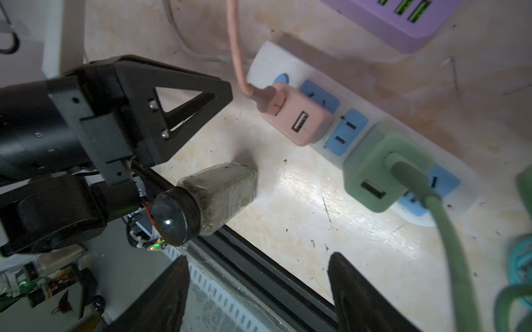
Prompt: Which way do you tap the pink plug at (299, 120), right or left in this view, to open the gap between it and the spice jar at (219, 198)?
Response: Right.

Prompt: To make the pink plug at (299, 120) bump the spice jar at (219, 198) by a sideways shove, should the shove go leftward or rightward, as the camera sees it?
Response: Leftward.

Prompt: Suppose you list the objects from nearest to farthest relative to the camera. Is the green adapter at (382, 172) listed later than the spice jar at (219, 198)?
Response: No.

Prompt: After a vertical cut through the gripper's center, which piece, left or right, should I keep to hold on to the green adapter at (382, 172)?
Response: Right.

Prompt: Someone sharing the camera's viewpoint is told to glance toward the green adapter at (382, 172). With 12 o'clock straight ahead, should they glance nearer 3 o'clock or 9 o'clock?
Response: 3 o'clock.

Prompt: Suppose the image is mirrored top-to-bottom; is the pink plug at (299, 120) then positioned lower in it than the spice jar at (219, 198)?
Response: Yes.

